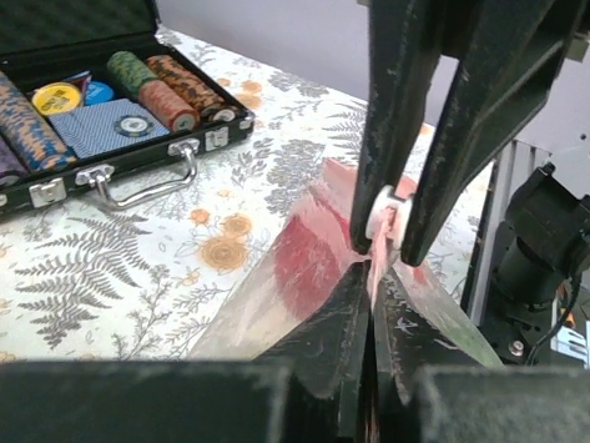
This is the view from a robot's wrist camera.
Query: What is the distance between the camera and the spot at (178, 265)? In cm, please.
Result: I'd estimate 52.5 centimeters.
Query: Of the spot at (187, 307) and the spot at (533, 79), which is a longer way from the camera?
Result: Probably the spot at (187, 307).
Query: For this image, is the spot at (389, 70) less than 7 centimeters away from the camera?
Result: nope
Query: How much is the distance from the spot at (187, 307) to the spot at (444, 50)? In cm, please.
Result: Close to 39.1 centimeters.
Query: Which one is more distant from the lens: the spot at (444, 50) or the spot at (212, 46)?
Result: Looks like the spot at (212, 46).
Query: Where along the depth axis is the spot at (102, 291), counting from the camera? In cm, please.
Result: It's about 49.3 centimeters away.
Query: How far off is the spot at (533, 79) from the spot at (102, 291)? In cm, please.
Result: Straight line: 42.4 centimeters.
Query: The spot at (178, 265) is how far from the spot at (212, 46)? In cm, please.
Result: roughly 44.3 centimeters
